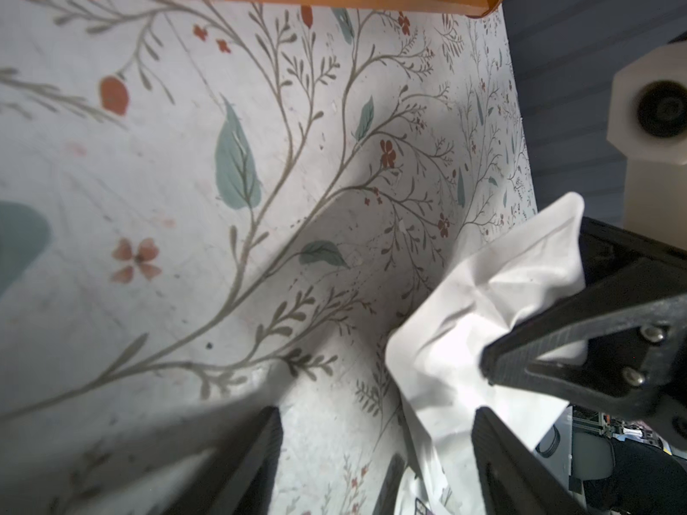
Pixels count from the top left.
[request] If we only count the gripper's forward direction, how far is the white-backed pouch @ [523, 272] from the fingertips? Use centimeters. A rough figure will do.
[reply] 3 centimetres
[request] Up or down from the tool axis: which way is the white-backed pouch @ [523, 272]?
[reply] up
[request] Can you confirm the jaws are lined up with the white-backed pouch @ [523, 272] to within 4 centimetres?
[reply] no
